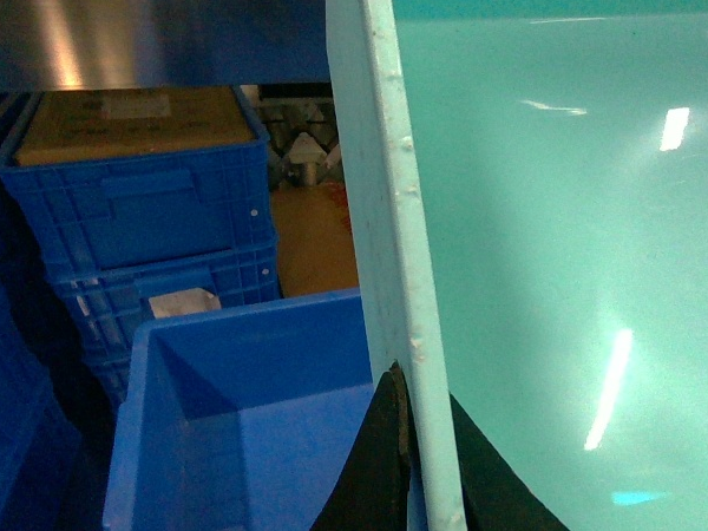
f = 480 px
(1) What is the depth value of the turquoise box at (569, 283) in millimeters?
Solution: It's 170 mm away.
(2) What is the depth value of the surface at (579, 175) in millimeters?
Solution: It's 179 mm away.
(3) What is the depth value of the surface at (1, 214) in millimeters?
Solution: It's 652 mm away.
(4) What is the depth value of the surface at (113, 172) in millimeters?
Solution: It's 604 mm away.
